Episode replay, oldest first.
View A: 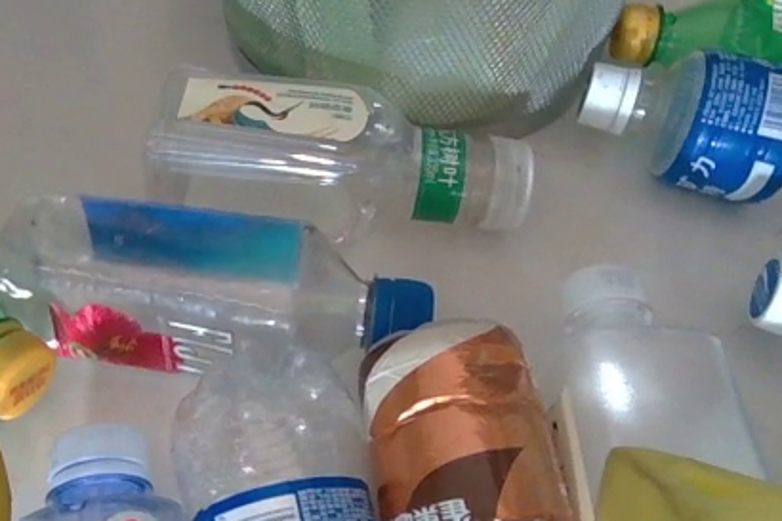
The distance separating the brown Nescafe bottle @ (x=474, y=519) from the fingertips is 133mm.
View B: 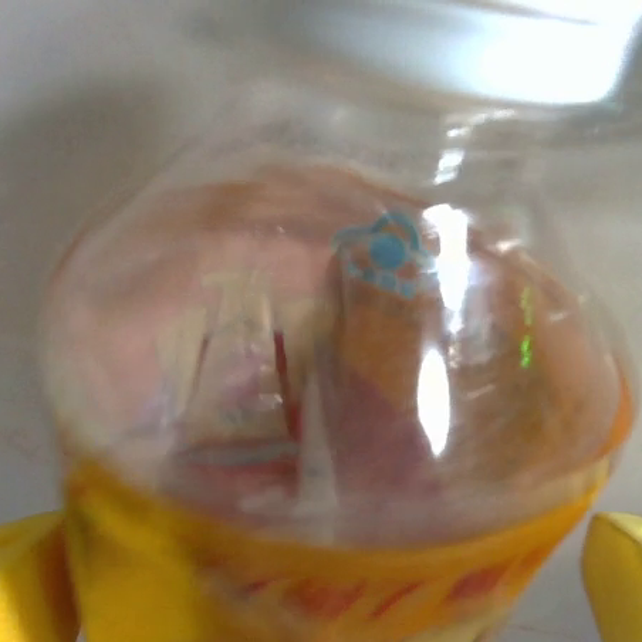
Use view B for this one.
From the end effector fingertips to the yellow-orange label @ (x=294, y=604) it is 25mm.
